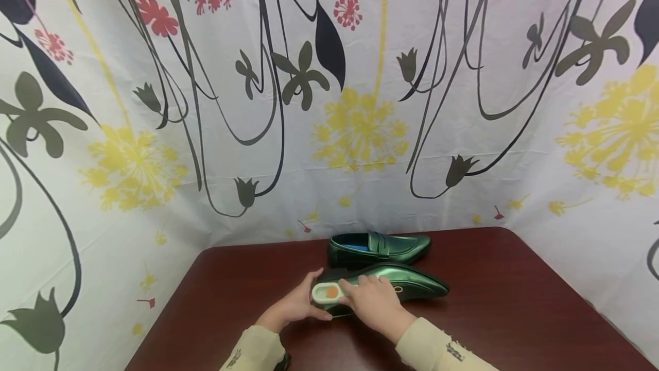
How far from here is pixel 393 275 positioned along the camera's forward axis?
54.5cm

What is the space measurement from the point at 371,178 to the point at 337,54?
0.34 meters

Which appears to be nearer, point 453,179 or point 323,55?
point 323,55

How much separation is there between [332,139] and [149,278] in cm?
58.4

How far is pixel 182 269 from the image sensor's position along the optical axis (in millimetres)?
711

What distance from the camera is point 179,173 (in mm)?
661

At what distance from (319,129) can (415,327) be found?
1.575 feet

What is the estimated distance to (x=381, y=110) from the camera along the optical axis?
56.9cm

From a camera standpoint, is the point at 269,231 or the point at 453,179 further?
the point at 269,231

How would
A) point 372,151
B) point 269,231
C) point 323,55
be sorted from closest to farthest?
point 323,55 → point 372,151 → point 269,231

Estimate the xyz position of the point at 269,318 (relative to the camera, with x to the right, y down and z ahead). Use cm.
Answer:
(-10.4, 28.2, 46.6)

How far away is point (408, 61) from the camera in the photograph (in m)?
0.52

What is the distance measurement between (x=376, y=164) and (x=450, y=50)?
0.32 m

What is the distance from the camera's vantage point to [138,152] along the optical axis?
0.58m

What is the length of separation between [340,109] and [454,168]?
14.15 inches

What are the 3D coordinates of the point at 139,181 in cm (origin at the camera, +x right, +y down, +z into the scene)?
(-41.9, -0.8, 55.7)

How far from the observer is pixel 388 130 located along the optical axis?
59.4 centimetres

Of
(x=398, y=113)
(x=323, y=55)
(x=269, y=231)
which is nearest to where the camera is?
(x=323, y=55)

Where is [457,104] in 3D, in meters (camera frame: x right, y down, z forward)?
(0.311, -0.208, 0.574)

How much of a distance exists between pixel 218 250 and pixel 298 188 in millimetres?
416

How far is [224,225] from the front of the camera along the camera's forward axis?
0.77 metres

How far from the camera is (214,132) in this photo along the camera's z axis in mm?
618

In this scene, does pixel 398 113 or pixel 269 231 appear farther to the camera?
pixel 269 231
